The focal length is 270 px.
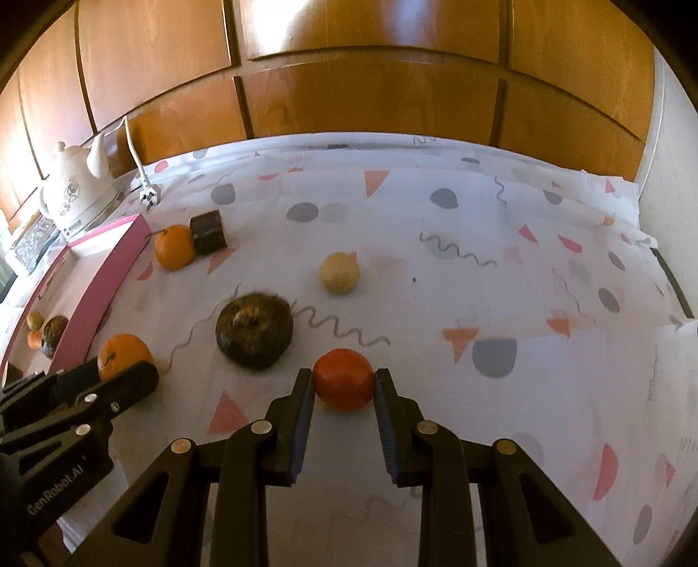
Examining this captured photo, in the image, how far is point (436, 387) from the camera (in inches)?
5.15

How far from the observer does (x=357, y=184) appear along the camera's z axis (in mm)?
244

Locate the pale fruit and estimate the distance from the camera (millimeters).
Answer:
[339,273], 166 millimeters

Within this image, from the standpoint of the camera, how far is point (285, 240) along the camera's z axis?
0.706 feet

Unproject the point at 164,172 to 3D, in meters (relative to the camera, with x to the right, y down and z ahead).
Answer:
(-0.310, -0.230, 0.346)

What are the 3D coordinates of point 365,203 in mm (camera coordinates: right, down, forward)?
(21, -95, 241)

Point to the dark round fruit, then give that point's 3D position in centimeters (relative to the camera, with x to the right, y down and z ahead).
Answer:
(254, 330), at (-4.5, 1.3, 13.2)

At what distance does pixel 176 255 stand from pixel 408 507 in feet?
0.759

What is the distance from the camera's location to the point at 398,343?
15.0cm

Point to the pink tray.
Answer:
[109,284]

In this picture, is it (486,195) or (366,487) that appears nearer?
(366,487)

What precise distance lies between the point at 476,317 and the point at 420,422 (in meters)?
0.103

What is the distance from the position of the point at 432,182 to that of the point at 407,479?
0.836ft

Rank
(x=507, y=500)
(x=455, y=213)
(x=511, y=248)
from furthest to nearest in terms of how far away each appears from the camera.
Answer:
(x=455, y=213)
(x=511, y=248)
(x=507, y=500)

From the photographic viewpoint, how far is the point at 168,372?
138 mm

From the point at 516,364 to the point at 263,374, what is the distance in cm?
14.7

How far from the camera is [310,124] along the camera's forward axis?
337mm

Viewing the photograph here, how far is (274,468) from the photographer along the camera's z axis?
0.211 feet

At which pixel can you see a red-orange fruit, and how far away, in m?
(343, 380), 0.112 m

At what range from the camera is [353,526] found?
0.290 feet

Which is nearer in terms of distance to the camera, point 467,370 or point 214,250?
point 467,370
